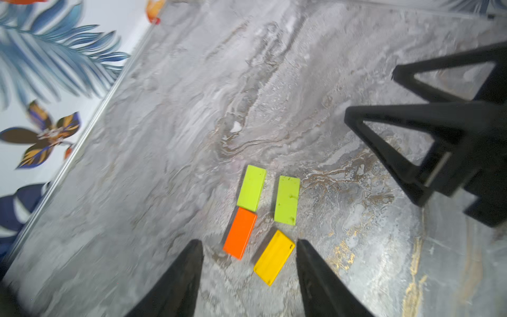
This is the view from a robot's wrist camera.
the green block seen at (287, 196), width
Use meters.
Something like 0.029 m.
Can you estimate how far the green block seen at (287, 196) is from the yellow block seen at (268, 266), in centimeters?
About 9.0 cm, straight-line.
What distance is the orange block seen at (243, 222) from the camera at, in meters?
Roughly 0.254 m.
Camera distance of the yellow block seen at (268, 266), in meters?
It's 0.234 m away.
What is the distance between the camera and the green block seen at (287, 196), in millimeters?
Close to 249 mm.
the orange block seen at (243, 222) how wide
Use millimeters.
29 mm or so.
